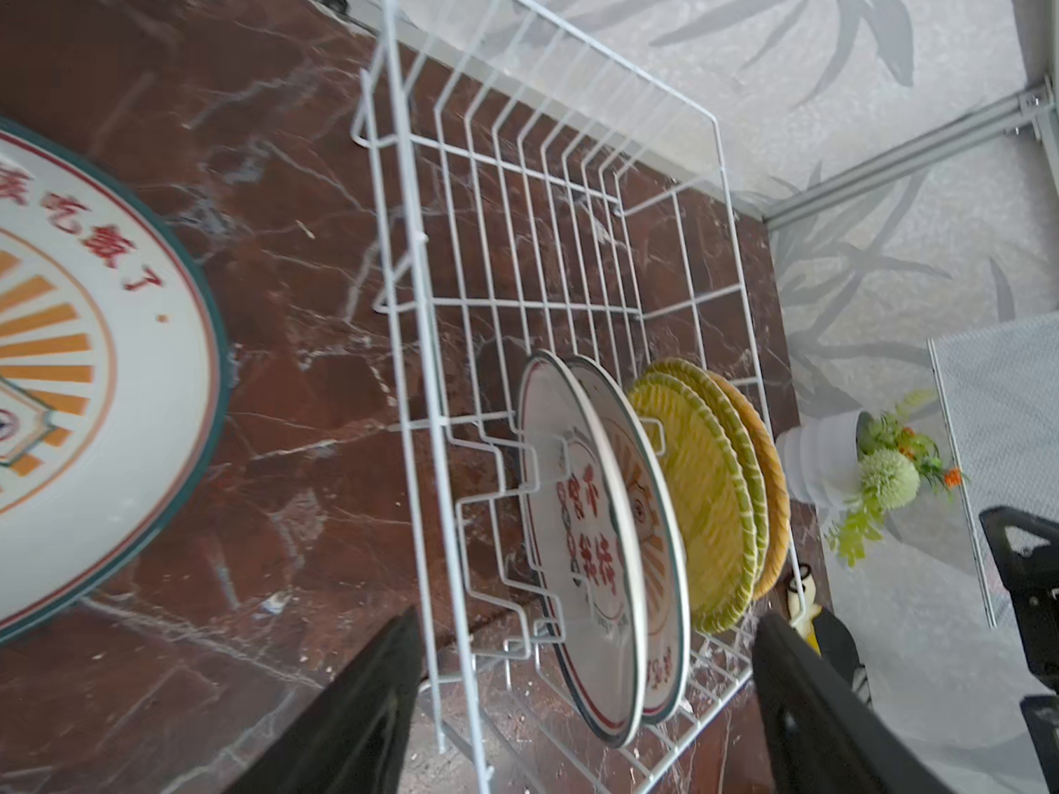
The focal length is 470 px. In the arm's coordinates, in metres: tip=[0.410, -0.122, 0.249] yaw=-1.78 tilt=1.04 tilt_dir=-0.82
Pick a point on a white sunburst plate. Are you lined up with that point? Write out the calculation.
White sunburst plate: at (68, 325)
Where the gripper would land if it went straight down: (286, 576)
Offset right in the image ≈ -0.106 m
Offset up in the image ≈ 0.103 m
Image right, in the arm's axes = (cos(yaw), sin(yaw)) = (cos(-1.78), sin(-1.78)) = (-0.208, -0.978)
Image up, in the arm's axes = (-sin(yaw), cos(yaw)) = (0.978, -0.208)
Move = offset right × image right + offset up × image up = -0.106 × (-0.208, -0.978) + 0.103 × (0.978, -0.208) = (0.123, 0.082) m
Target = tip + move = (0.410, -0.122) + (0.123, 0.082) = (0.533, -0.040) m
Distance to move = √(0.123² + 0.082²) = 0.148 m
Lined up (within 0.02 m)? 0.148 ≥ 0.02, so no
